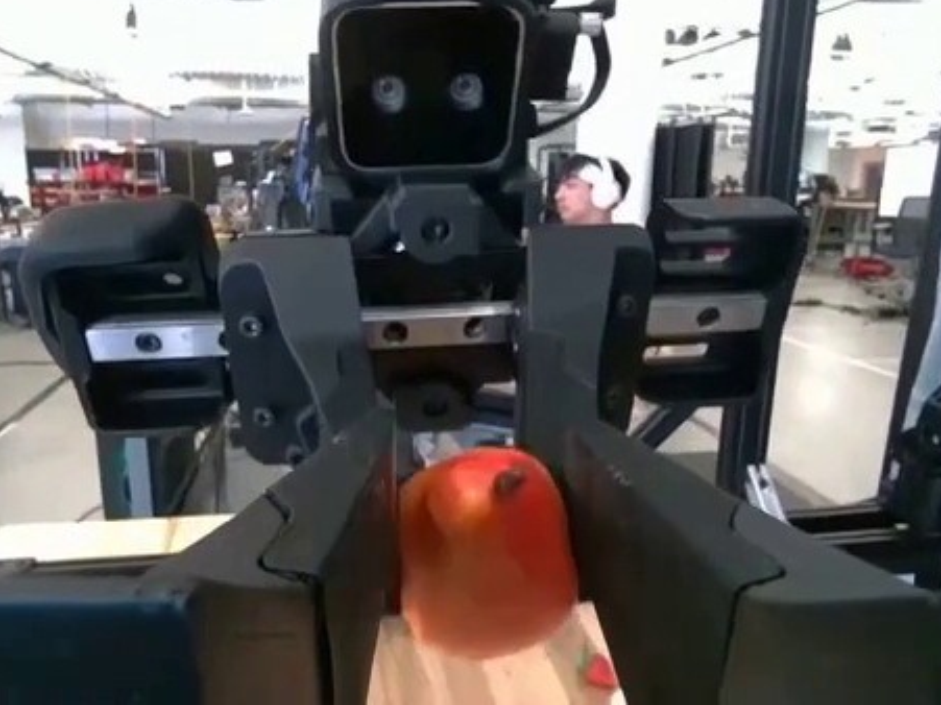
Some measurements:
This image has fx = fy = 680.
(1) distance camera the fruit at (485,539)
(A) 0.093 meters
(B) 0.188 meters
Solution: A
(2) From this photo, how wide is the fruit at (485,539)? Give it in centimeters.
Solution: 2.4 centimeters
